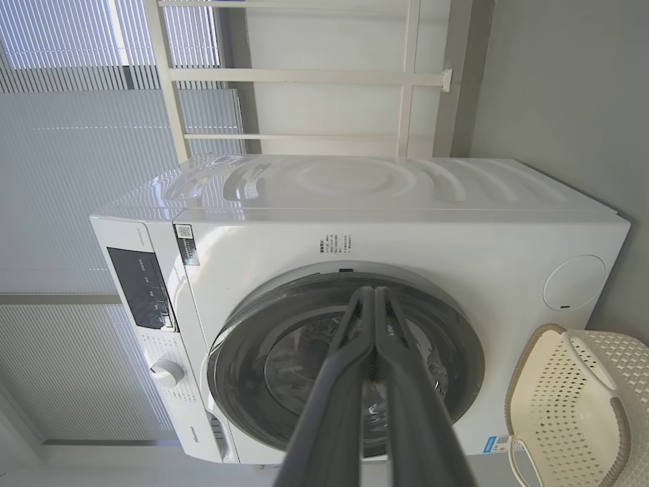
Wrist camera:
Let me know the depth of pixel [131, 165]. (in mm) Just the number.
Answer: 1302
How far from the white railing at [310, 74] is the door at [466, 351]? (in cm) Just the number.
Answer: 96.0
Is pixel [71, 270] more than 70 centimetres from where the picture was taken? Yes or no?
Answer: Yes
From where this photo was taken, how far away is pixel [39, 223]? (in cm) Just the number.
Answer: 143.2
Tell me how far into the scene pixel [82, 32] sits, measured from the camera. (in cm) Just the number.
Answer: 112.8
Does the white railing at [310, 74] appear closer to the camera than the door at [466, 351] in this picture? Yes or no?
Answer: No
